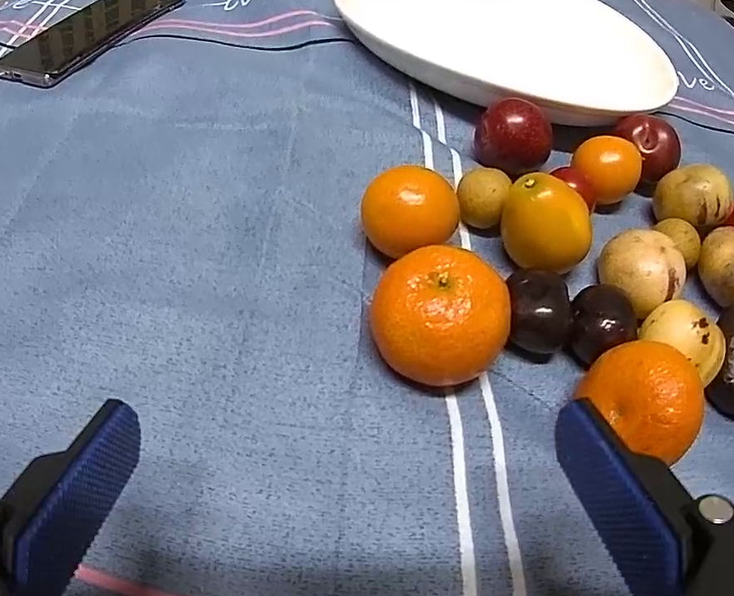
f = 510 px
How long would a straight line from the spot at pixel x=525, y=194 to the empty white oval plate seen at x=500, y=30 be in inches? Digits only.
9.3
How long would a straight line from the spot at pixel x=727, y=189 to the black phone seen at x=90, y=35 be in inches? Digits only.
16.1
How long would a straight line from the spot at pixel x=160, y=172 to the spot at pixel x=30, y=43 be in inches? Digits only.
8.1
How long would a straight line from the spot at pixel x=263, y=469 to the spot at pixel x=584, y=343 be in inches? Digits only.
4.5
